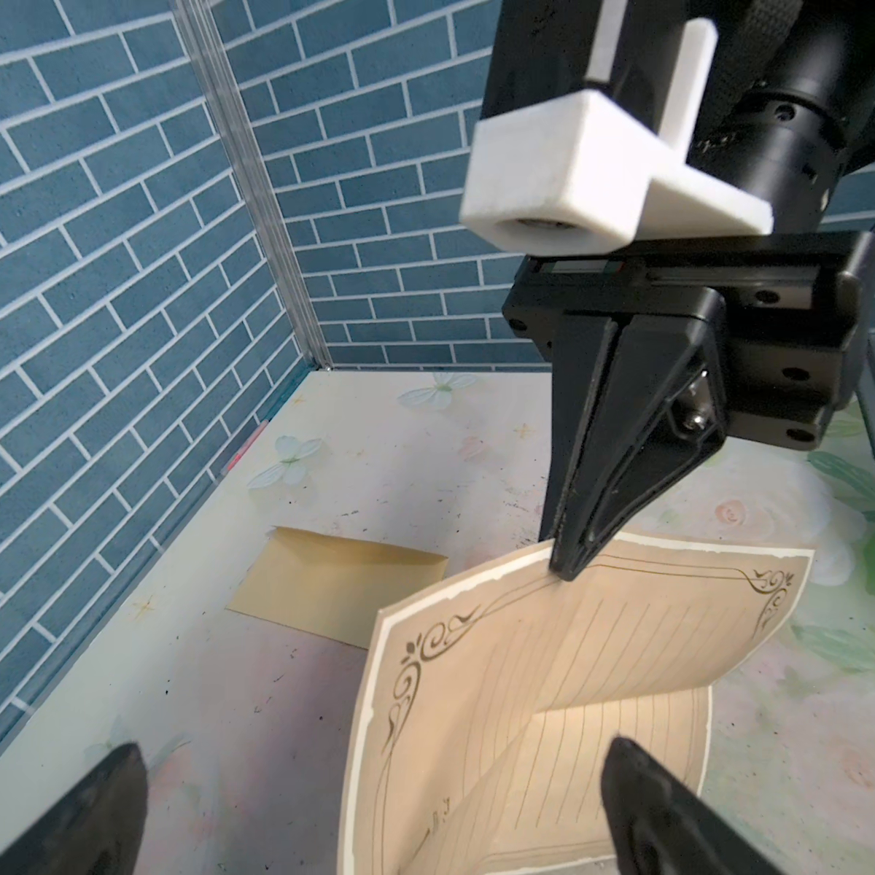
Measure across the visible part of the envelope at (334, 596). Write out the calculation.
True span ≈ 11.0 cm
Edge pixels: (326, 638), (347, 538)
Span in the image = √((347 − 326)² + (638 − 538)²) = 102 px
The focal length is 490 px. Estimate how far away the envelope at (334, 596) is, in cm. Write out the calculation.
Distance from the camera = focal length × true span / span in the image = 490 × 11.0 / 102 = 52.8 cm
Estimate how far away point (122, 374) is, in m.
0.59
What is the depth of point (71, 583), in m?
0.57
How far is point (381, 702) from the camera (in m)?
0.12
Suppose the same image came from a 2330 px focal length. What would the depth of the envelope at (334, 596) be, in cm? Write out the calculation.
Distance from the camera = focal length × true span / span in the image = 2330 × 11.0 / 102 = 251.3 cm
